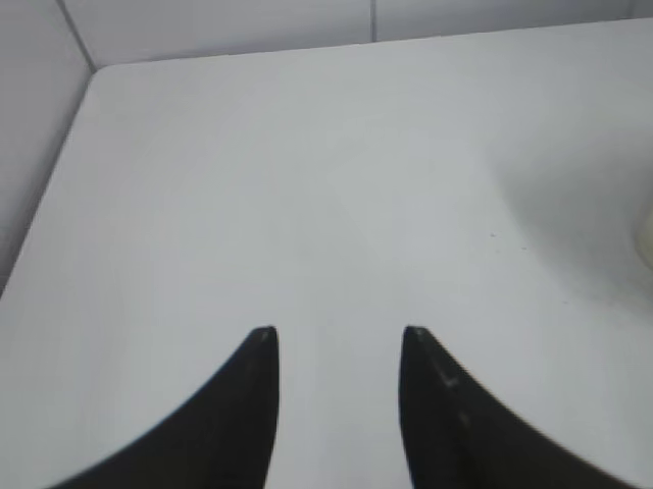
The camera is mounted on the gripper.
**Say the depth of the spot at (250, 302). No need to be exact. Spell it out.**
forty-two centimetres

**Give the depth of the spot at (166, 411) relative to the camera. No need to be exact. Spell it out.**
thirty-six centimetres

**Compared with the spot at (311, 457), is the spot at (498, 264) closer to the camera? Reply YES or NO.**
NO

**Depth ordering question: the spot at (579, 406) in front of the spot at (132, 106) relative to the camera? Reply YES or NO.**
YES

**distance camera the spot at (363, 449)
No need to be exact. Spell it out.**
thirty-four centimetres

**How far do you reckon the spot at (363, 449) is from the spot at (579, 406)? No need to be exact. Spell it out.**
fifteen centimetres

